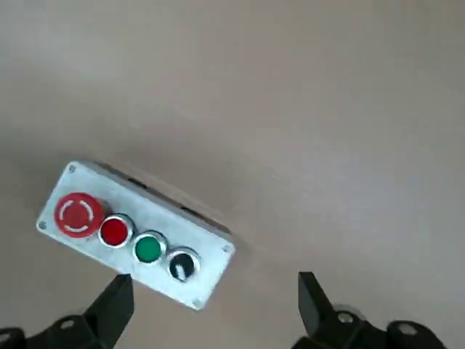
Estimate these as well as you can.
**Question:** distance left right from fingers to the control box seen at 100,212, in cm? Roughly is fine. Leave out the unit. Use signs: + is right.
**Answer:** -11

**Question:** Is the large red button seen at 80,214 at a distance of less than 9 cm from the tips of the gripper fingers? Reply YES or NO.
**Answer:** NO

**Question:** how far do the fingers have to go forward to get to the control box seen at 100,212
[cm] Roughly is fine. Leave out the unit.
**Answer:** 9

